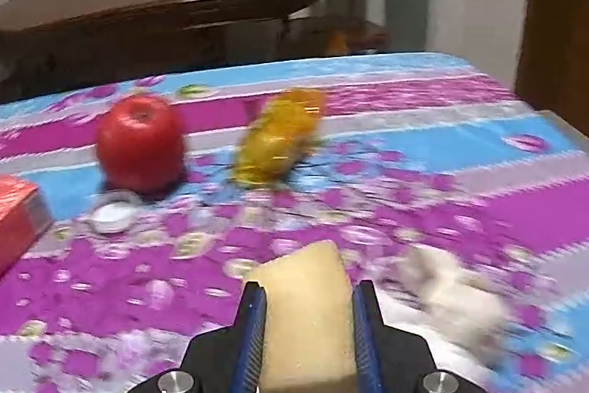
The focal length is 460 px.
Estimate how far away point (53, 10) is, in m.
0.990
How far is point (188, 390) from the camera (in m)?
0.073
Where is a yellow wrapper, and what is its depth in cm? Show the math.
Position in the image: (279, 135)
Endpoints: (254, 119), (304, 157)
Apparent size = sqrt((304 - 254)^2 + (157 - 119)^2) = 63 px
Actual size: about 5.1 cm
Depth = focal length * actual size / apparent size = 460 * 5.1 / 63 = 37.2 cm
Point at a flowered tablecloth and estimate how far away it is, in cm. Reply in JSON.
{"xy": [534, 207], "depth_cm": 33.3}
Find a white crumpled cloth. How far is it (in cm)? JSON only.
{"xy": [456, 291], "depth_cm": 22.0}
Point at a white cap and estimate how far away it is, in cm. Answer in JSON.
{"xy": [112, 211], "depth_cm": 32.9}
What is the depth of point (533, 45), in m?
1.858
